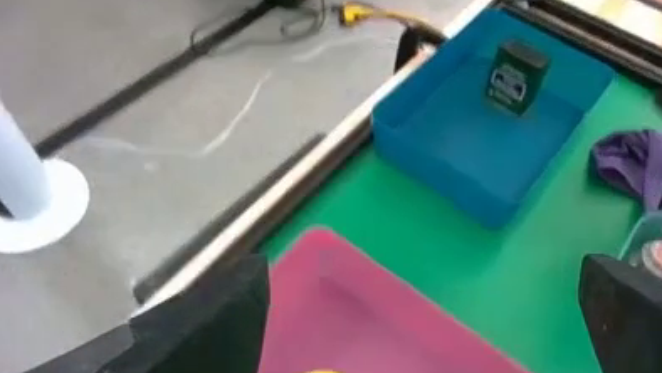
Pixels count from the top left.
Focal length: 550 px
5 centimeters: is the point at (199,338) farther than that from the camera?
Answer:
yes
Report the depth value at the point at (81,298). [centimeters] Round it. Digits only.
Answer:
147
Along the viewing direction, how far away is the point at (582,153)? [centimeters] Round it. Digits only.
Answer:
63
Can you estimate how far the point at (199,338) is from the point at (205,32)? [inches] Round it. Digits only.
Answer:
84
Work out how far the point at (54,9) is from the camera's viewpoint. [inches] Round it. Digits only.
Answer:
85
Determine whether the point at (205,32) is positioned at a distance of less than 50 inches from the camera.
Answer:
no
